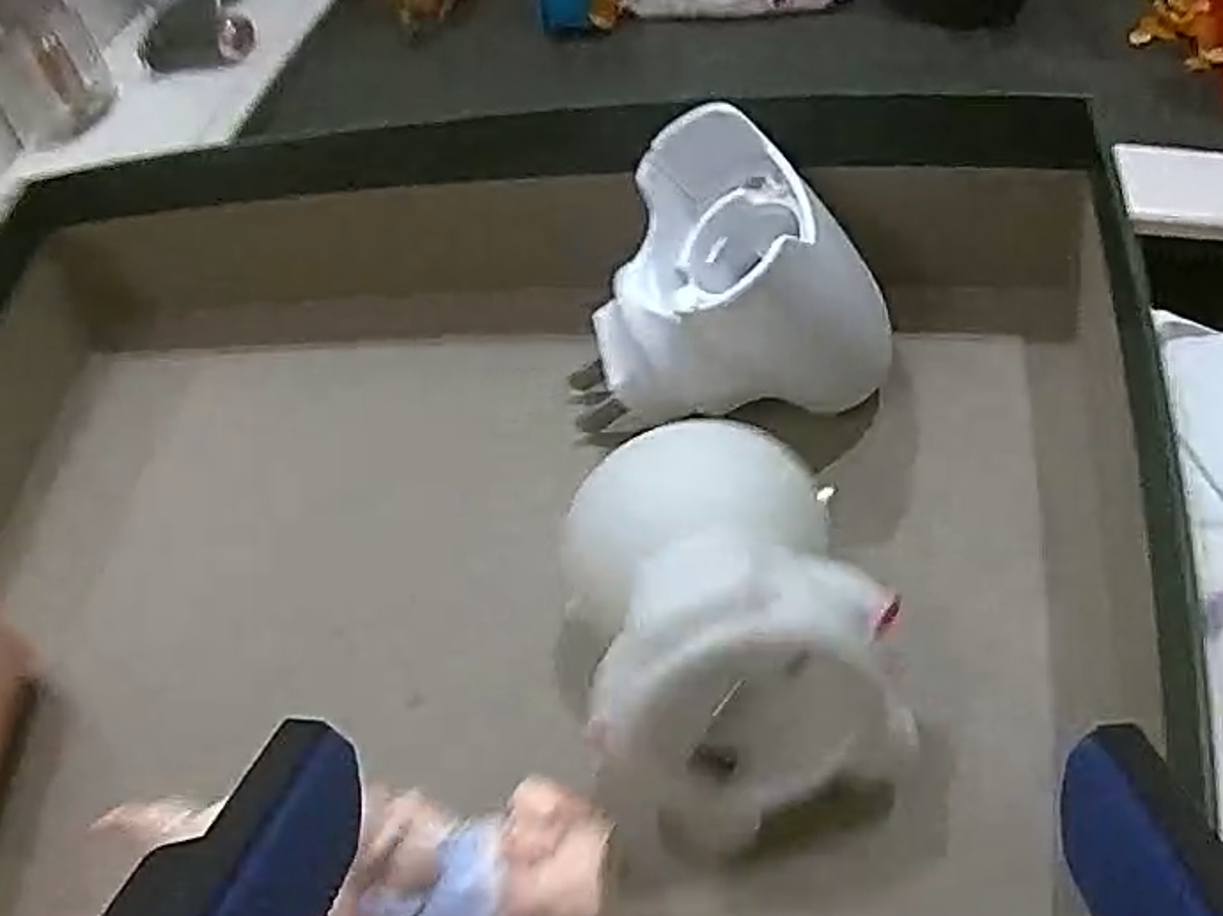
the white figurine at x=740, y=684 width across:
0.043 metres
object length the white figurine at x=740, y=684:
0.069 metres
